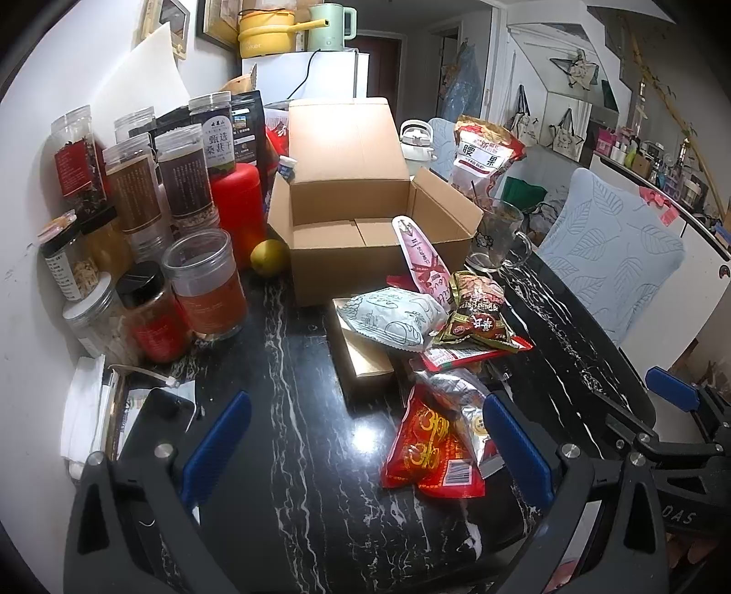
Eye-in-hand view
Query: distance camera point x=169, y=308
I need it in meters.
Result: Point x=169, y=308 is at a depth of 0.252 m.
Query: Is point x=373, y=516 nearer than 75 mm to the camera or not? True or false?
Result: False.
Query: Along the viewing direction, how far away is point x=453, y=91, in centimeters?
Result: The depth of point x=453, y=91 is 170.4 cm.
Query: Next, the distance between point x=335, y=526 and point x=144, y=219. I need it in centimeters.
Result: From point x=335, y=526 to point x=144, y=219 it is 35.4 cm.
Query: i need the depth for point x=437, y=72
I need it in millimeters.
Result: In this image, the depth of point x=437, y=72 is roughly 2303 mm.
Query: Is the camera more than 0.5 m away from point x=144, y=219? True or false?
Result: False.
